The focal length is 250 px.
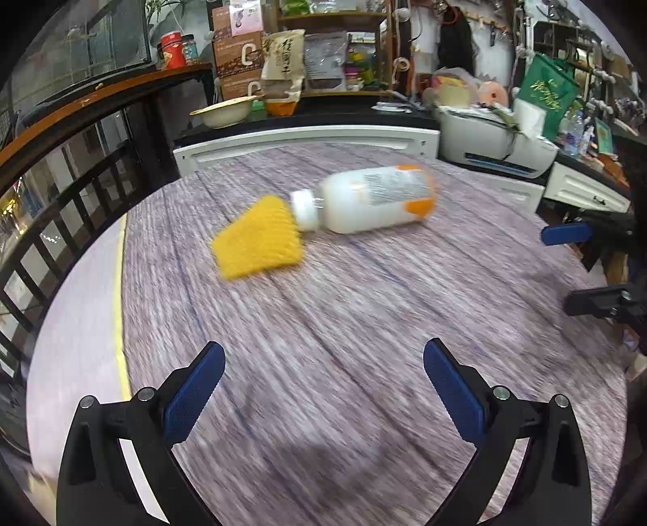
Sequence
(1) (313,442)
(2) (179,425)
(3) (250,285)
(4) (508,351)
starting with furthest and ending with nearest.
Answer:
(3) (250,285) → (4) (508,351) → (1) (313,442) → (2) (179,425)

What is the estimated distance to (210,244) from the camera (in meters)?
0.257

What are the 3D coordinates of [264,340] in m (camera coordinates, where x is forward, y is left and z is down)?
(0.174, 0.044, 0.050)

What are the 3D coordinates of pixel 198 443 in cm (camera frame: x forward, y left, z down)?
(11.9, 8.3, 11.3)

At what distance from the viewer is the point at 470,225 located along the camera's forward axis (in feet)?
0.837

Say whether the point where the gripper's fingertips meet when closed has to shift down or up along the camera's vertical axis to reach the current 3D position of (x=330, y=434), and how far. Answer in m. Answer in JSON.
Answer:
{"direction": "down", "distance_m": 0.063}

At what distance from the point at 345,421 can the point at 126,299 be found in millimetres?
249

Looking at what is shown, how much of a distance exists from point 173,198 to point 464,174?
0.498 metres

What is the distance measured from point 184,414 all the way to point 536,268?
0.320m

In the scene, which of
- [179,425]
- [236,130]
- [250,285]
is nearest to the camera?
[179,425]

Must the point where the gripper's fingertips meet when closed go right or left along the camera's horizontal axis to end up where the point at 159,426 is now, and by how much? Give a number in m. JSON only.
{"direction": "left", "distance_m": 0.052}

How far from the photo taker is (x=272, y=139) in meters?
0.583

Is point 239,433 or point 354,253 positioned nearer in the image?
point 239,433

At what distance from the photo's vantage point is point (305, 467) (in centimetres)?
11.1

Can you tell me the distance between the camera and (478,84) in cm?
53.1

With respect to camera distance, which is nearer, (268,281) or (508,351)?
(508,351)

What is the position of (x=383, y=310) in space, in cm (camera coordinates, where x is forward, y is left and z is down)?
(18.6, -4.5, 3.0)

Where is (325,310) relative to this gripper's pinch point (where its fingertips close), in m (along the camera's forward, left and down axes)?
(0.059, -0.001, -0.005)

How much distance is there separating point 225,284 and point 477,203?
0.328 meters

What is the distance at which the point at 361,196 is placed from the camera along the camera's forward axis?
0.210 metres

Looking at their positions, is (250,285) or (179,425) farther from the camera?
(250,285)

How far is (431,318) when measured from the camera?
0.583 ft

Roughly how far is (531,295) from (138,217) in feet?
1.807

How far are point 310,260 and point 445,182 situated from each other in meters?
0.256

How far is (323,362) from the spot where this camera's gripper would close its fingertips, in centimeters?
4.0

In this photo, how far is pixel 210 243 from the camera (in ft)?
0.851

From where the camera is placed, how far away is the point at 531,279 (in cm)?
19.3
